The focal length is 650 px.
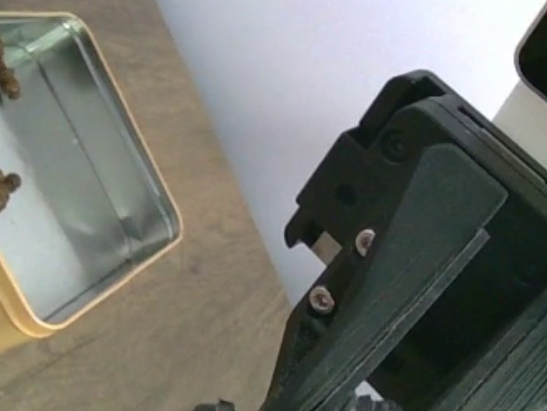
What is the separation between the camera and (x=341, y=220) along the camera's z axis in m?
0.18

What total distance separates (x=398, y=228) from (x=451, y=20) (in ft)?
2.06

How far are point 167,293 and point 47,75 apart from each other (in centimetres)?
19.8

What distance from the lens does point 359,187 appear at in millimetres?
169

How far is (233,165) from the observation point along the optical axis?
31.45 inches

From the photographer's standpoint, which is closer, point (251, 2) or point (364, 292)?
point (364, 292)

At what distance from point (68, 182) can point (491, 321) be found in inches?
15.54

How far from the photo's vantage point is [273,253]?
2.634ft

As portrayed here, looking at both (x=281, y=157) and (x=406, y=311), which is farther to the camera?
(x=281, y=157)

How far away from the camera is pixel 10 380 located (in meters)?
0.38

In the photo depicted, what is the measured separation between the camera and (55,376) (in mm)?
410

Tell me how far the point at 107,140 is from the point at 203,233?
17.0 centimetres

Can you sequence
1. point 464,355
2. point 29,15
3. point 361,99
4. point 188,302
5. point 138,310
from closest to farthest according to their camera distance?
point 464,355, point 29,15, point 138,310, point 188,302, point 361,99

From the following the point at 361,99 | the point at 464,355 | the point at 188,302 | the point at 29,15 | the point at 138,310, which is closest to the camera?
the point at 464,355

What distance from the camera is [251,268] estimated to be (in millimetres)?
706

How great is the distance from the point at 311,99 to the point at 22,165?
1.272ft

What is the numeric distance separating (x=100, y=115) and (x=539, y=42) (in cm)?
41.6

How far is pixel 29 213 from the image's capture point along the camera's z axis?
1.444 ft

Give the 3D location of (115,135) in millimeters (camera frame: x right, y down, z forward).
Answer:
(-120, -53, 498)

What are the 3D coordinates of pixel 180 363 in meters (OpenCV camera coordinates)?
(-0.075, 0.128, 0.531)

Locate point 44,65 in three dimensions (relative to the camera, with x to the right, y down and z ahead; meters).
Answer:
(-0.175, -0.107, 0.500)

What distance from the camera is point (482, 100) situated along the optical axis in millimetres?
701

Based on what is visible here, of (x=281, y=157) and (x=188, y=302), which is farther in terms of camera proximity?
(x=281, y=157)
